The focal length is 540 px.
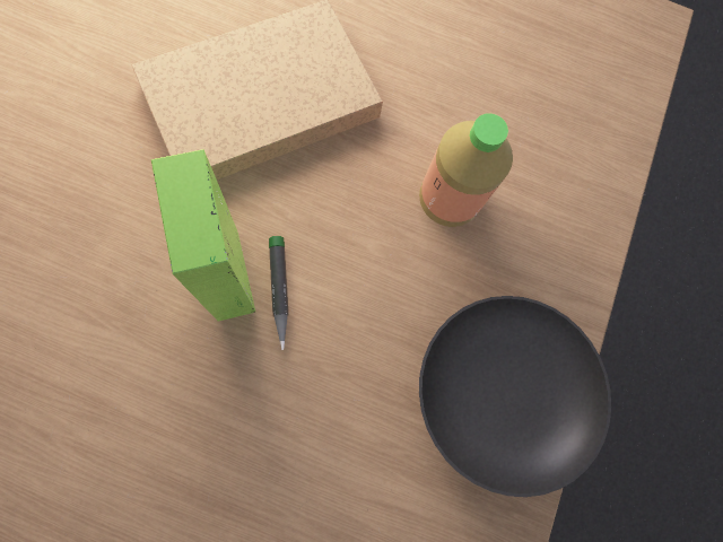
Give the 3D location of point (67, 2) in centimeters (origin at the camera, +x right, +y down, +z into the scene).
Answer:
(-34.1, -31.1, 63.1)

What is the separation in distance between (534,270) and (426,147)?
0.599ft

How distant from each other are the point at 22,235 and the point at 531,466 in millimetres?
555

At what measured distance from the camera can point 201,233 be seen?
0.38 meters

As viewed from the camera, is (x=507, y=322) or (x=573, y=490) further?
(x=573, y=490)

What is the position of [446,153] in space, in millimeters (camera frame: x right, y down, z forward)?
(78, -108, 496)

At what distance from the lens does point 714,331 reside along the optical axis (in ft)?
4.12

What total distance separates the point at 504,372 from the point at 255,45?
0.44 meters

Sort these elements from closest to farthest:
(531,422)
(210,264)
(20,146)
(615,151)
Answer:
(210,264) < (531,422) < (20,146) < (615,151)

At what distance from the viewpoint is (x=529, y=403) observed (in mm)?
545

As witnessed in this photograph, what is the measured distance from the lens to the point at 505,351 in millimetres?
558

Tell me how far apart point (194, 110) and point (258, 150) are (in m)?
0.08

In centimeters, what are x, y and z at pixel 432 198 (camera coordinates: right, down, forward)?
(7.2, -7.5, 55.9)

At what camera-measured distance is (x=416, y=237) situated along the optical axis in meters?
0.59

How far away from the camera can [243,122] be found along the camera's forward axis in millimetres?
572

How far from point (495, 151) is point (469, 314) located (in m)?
0.16

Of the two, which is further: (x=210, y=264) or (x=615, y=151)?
(x=615, y=151)

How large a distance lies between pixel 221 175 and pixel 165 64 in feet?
0.44

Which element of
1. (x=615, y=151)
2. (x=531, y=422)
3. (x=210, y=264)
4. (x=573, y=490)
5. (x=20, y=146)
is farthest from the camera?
(x=573, y=490)

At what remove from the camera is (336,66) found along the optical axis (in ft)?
1.97

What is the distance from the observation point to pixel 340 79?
1.952 ft

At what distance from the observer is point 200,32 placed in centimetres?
63.5

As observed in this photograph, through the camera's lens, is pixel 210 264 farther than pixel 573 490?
No
